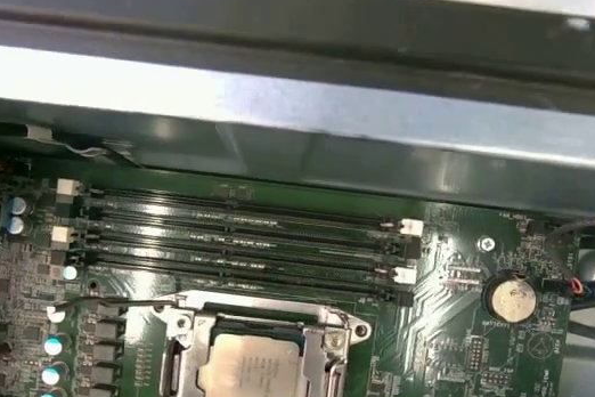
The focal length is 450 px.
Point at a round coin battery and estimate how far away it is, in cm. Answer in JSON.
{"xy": [512, 299], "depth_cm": 20.5}
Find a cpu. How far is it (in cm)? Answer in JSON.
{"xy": [253, 374], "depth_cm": 20.6}
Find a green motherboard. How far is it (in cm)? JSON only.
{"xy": [454, 357], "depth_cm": 21.3}
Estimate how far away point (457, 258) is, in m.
0.211
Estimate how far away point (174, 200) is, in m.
0.210
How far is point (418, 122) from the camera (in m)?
0.060
